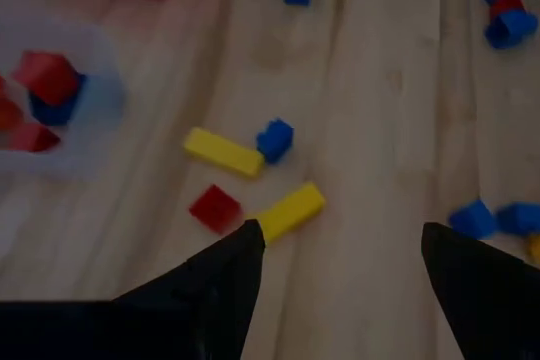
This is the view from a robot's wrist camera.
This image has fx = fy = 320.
which direction should the gripper slide sideways so it gets farther from the small blue block at (275, 138)? right
Should the red block at (215, 209) be moved right in order to line up with the stationary gripper? Yes
In the frame, which way do you look from the red block at (215, 209) to find the yellow block at (207, 145): down or up? up
Left or right: which lateral move takes the gripper toward the yellow block at (207, 145)? left
